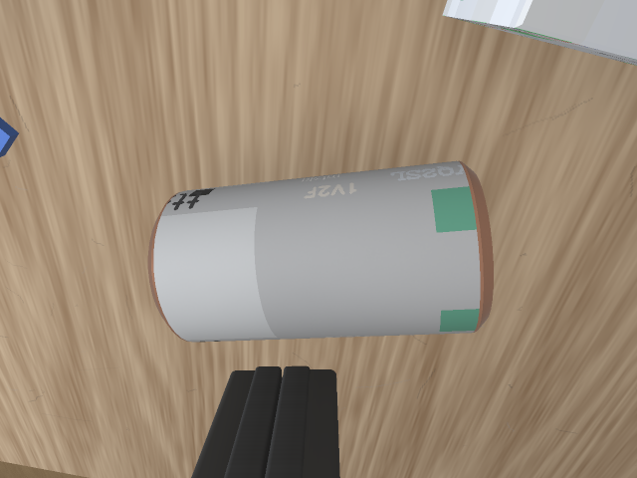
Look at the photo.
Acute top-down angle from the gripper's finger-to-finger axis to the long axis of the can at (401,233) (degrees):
7°
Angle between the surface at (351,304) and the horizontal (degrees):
0°
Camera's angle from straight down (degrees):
31°
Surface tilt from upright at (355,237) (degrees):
49°
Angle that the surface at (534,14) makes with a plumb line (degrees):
90°
